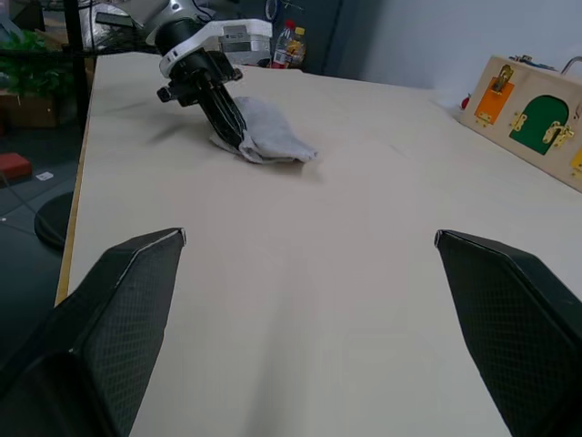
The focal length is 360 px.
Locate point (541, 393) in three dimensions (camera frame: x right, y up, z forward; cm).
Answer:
(4.3, -3.1, 6.1)

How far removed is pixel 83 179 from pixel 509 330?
0.992 feet

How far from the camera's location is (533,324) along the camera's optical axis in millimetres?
63

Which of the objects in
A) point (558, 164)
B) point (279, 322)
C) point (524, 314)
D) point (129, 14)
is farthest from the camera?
point (558, 164)

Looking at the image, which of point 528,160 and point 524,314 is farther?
point 528,160

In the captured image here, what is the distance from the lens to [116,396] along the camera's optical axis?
0.061m

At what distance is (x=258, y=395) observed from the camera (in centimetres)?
16.8

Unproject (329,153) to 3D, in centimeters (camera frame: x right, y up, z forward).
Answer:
(4.5, 7.3, 42.5)

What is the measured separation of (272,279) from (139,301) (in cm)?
16.5

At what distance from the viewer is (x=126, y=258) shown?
71 millimetres

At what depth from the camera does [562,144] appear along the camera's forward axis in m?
0.535

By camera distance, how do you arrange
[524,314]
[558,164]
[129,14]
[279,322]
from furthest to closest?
[558,164] > [129,14] > [279,322] > [524,314]

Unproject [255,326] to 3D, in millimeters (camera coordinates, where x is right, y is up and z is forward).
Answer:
(-20, -62, 201)

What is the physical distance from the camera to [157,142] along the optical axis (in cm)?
36.0

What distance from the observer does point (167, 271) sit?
0.088 meters

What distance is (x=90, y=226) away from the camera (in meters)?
0.243

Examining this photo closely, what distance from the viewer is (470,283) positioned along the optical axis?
0.276ft

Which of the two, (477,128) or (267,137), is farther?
(477,128)

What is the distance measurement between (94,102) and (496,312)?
0.448 m

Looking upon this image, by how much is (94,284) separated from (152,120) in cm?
37.4

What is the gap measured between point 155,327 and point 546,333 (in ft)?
0.248

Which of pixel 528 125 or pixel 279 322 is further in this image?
pixel 528 125
